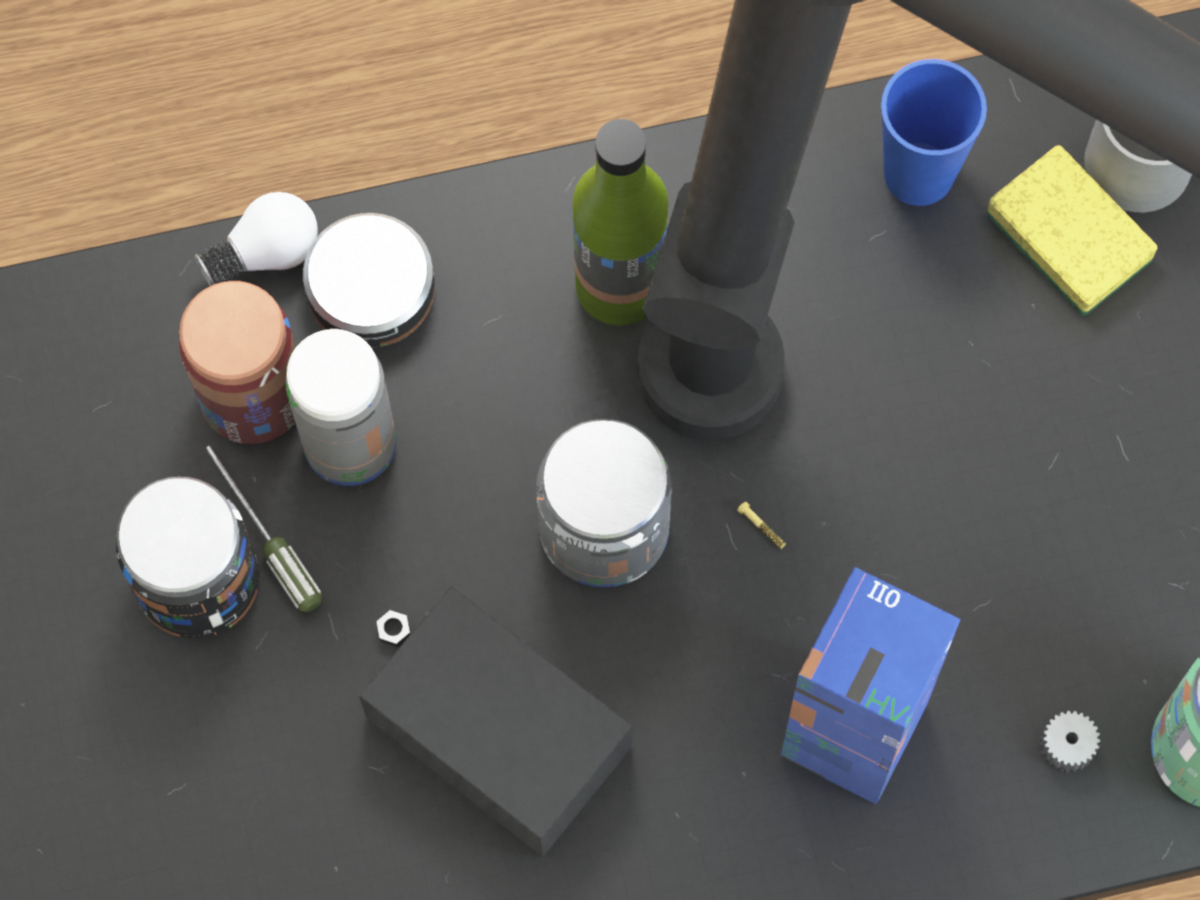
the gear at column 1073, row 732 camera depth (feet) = 6.5
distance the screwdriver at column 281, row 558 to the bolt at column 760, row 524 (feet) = 1.0
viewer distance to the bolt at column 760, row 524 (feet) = 6.7
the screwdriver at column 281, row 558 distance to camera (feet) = 6.7
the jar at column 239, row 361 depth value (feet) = 6.4
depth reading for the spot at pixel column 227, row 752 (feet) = 6.6
